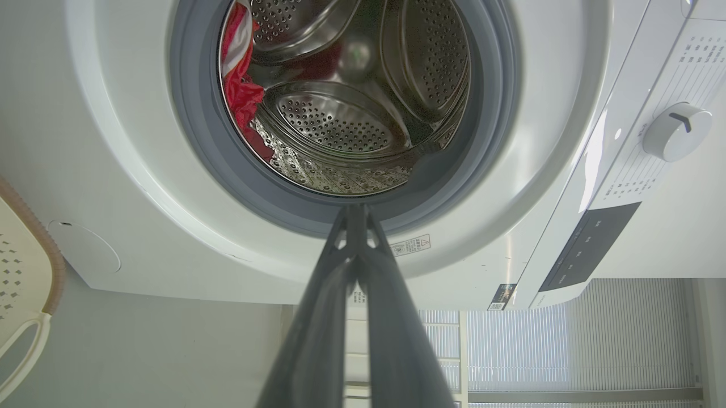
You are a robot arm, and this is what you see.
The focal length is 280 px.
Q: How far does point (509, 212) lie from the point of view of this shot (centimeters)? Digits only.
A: 33.2
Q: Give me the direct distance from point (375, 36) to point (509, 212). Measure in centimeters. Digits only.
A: 45.0
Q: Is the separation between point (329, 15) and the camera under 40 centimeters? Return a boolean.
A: false
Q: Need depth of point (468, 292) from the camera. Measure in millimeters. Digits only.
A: 403
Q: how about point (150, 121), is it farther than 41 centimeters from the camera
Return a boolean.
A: false
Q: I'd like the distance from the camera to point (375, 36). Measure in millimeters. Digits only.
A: 573
